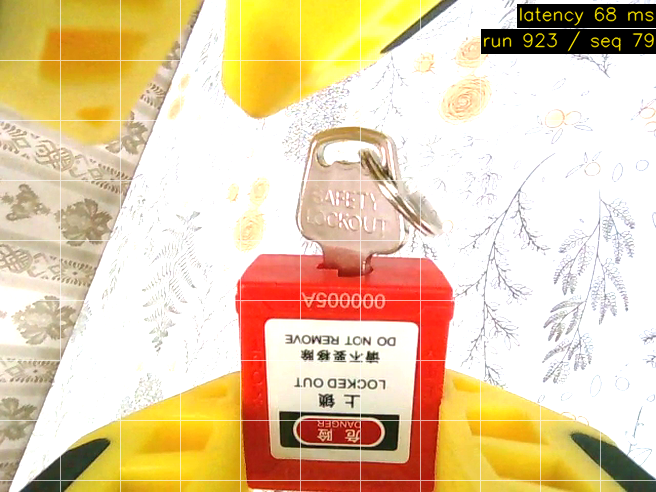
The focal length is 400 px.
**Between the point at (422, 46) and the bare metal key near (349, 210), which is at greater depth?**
the point at (422, 46)

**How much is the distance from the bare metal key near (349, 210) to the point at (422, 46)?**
approximately 311 mm

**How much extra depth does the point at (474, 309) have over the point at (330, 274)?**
approximately 173 mm

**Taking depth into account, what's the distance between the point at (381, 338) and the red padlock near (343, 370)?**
approximately 9 mm

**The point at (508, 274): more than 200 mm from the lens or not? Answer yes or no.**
yes

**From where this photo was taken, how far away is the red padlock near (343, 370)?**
approximately 70 mm

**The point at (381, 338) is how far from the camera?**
approximately 68 mm

